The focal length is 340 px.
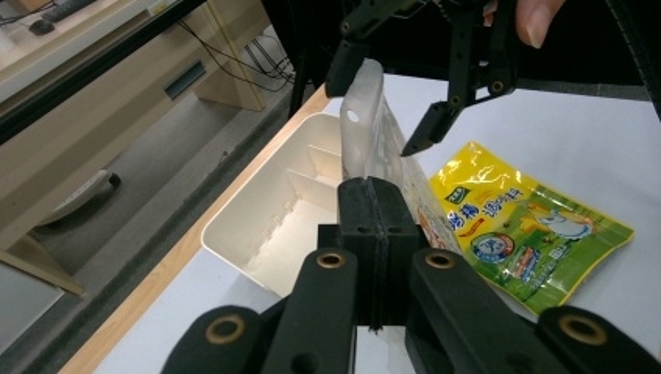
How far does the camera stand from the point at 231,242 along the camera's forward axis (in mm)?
417

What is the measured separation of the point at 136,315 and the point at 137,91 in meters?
1.10

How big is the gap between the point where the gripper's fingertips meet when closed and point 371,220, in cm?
2.6

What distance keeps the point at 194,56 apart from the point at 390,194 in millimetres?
1559

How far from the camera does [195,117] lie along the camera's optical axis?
6.319 feet

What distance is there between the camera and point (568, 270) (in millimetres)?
312

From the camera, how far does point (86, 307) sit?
1.27 meters

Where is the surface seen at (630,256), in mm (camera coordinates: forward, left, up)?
(327, -292, -67)

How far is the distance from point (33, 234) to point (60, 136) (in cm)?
82.8

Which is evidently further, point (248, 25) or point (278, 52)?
point (278, 52)

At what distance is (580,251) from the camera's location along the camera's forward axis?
31.9cm

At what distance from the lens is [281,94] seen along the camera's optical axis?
183.5cm

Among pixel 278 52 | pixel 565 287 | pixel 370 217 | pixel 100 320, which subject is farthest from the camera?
pixel 278 52

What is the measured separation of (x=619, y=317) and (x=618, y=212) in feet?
0.38

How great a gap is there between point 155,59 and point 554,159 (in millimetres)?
1387

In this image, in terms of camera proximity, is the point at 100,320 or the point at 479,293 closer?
the point at 479,293

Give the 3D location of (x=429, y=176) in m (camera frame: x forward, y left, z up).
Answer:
(0.459, -0.134, 0.014)

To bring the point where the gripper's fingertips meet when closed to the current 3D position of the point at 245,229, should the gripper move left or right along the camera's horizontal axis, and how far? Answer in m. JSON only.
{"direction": "left", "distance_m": 0.118}

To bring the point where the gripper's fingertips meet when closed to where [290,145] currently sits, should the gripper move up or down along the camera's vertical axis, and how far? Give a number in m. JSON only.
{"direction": "up", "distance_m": 0.063}

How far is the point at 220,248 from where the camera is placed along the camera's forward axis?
1.307 feet

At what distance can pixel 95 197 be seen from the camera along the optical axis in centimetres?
170.0

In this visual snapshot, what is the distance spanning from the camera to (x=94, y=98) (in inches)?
46.61

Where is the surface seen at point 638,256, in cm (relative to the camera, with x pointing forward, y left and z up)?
(32.5, -29.8, -6.7)

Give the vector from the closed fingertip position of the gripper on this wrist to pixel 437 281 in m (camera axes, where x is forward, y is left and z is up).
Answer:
(-0.048, -0.011, -0.011)

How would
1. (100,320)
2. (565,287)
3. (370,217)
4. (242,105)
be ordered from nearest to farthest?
(370,217), (565,287), (100,320), (242,105)

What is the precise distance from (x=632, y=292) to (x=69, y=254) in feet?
6.13

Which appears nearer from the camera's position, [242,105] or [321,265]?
[321,265]
